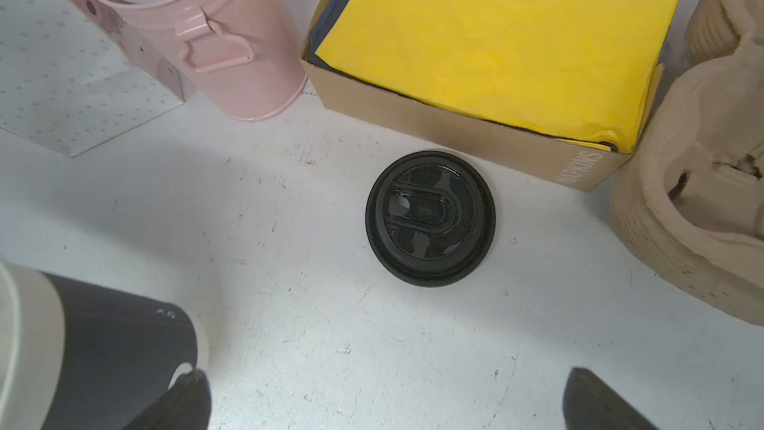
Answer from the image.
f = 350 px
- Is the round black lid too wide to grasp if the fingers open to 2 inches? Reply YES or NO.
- YES.
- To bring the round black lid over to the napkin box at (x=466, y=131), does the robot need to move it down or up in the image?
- Up.
